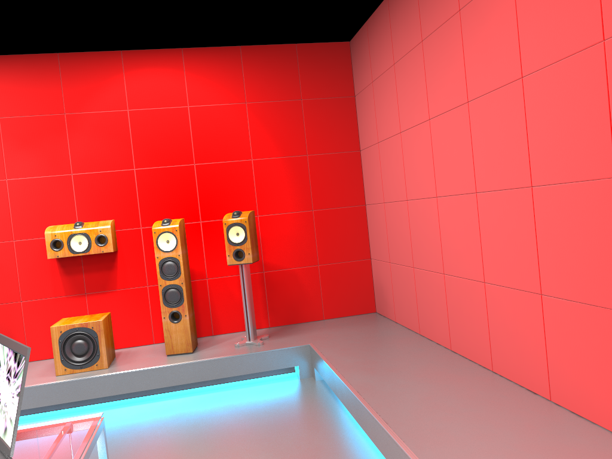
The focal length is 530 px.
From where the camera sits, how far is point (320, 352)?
12.2 feet

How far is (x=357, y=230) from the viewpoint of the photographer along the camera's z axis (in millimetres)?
4868

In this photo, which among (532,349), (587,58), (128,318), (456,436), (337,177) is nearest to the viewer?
(587,58)

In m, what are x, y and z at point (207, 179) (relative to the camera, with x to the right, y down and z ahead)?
(-0.85, -0.43, 4.60)

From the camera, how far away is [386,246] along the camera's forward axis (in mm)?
4438

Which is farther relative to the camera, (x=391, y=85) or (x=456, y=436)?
(x=391, y=85)

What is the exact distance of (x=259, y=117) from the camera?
4684 mm

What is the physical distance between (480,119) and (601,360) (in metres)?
1.33

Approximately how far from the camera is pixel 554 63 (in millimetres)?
2195

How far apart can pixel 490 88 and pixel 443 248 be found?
1.11 metres

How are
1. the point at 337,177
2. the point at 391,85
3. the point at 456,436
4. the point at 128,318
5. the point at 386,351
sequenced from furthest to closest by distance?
the point at 337,177 → the point at 128,318 → the point at 391,85 → the point at 386,351 → the point at 456,436

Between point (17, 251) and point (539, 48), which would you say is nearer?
point (539, 48)

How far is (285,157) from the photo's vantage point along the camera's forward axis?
473 cm

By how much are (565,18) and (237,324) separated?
11.4 ft

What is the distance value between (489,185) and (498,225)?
218 mm

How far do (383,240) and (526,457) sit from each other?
2654 millimetres

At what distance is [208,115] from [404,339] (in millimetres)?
2489

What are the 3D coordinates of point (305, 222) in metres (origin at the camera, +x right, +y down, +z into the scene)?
(0.00, -0.07, 4.77)

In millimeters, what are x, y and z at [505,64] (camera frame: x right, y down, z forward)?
(952, -789, 2532)

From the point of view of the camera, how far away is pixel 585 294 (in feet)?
7.09

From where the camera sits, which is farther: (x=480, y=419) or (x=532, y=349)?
(x=532, y=349)

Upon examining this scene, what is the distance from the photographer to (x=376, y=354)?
354 centimetres

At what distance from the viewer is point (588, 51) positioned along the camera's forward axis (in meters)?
2.00
